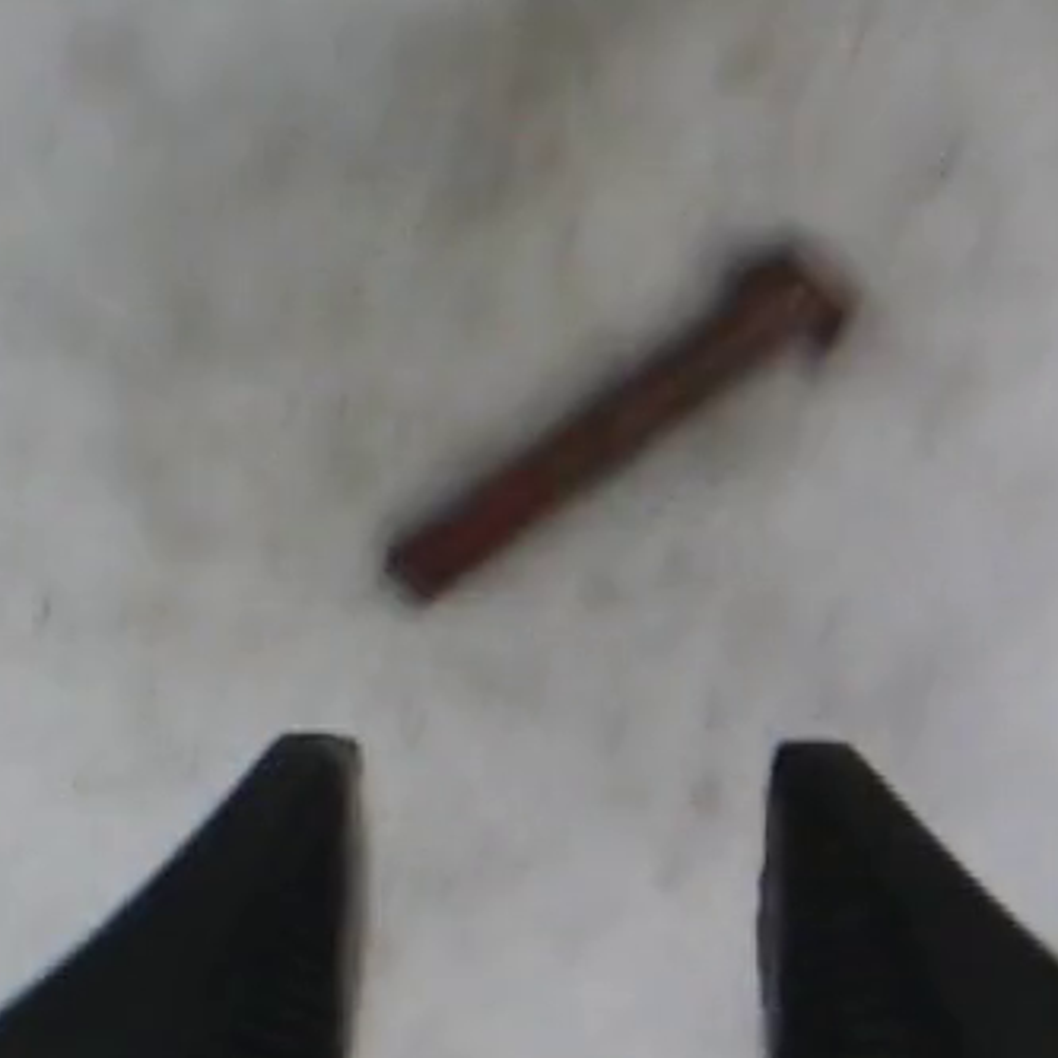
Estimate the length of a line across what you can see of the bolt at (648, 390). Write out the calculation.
Actual size: about 8.4 cm
Edges: (386, 556), (832, 274)
Size in the image = sqrt((832 - 386)^2 + (556 - 274)^2) = 528 px
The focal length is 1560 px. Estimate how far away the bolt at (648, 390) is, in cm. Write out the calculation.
Distance from the camera = focal length * actual size / size in the image = 1560 * 8.4 / 528 = 24.8 cm
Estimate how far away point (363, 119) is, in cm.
23.5
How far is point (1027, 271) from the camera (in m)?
0.26
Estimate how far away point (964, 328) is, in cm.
25.5
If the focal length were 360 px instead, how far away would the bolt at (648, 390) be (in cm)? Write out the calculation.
Distance from the camera = focal length * actual size / size in the image = 360 * 8.4 / 528 = 5.7 cm
